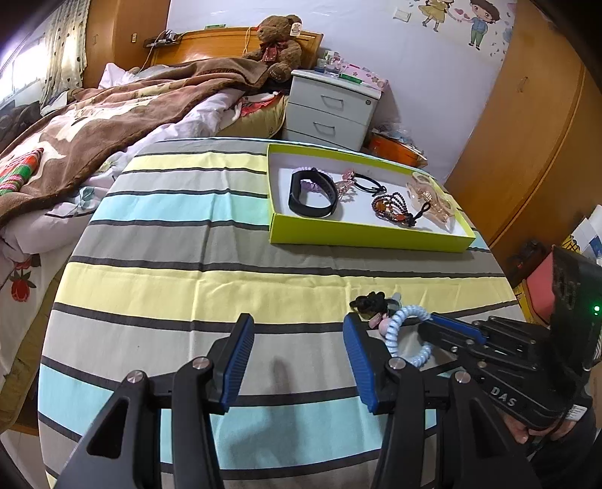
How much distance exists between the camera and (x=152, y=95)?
0.713 metres

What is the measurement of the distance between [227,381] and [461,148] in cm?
166.8

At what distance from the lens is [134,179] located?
23.5 centimetres

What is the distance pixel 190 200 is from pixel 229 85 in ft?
2.475

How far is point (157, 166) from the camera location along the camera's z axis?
0.262 m

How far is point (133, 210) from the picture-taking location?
20.4 centimetres

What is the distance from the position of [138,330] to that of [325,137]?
108.1 cm

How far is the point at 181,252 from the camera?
18.5 centimetres

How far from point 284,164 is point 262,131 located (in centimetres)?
72.9

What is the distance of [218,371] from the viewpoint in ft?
0.242

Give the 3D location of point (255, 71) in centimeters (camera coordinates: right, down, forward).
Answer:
(-20.9, -92.6, 85.0)

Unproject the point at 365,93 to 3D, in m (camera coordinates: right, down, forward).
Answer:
(0.289, -0.701, 0.764)

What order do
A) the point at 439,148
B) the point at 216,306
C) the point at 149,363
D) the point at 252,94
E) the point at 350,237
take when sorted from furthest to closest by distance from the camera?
the point at 439,148 > the point at 252,94 > the point at 350,237 > the point at 216,306 > the point at 149,363

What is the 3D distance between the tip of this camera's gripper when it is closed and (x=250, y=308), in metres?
0.052

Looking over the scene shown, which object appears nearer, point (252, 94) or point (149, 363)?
point (149, 363)

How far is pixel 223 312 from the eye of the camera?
161 mm

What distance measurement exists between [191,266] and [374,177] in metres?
0.296

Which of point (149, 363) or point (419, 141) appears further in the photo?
point (419, 141)

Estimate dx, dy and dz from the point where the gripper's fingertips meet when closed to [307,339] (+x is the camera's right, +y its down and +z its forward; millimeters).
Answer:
(7, 25, 32)

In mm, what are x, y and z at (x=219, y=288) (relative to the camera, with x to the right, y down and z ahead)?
(-61, 23, 172)

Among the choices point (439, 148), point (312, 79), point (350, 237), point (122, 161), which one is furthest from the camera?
point (439, 148)

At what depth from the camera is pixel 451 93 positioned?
88.6 cm

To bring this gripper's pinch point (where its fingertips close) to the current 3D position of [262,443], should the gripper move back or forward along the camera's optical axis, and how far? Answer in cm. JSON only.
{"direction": "back", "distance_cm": 2.1}

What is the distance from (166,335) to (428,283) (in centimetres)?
25.3

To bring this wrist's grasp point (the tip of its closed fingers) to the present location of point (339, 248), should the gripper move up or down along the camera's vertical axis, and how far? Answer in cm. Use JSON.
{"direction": "up", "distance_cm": 4.5}

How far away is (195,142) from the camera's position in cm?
31.7

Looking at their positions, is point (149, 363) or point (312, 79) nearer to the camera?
point (149, 363)
